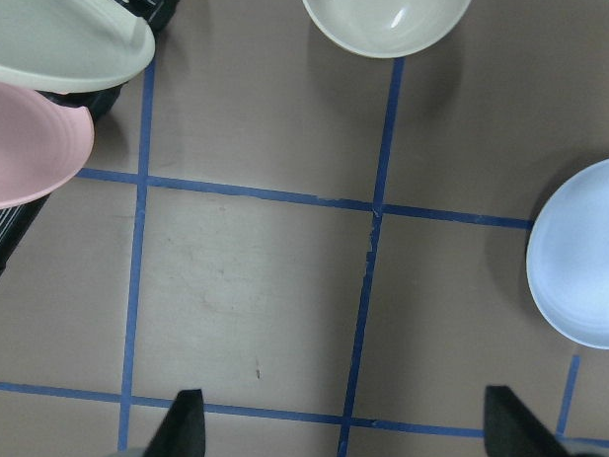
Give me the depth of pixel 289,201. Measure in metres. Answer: I'd estimate 0.467 metres.
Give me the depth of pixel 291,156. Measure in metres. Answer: I'd estimate 0.461 metres.
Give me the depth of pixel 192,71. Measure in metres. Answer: I'd estimate 0.447 metres.
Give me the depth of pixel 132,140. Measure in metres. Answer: I'd estimate 0.456 metres.
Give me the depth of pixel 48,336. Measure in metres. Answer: I'd estimate 0.484 metres.
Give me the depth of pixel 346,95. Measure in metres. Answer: I'd estimate 0.453 metres.
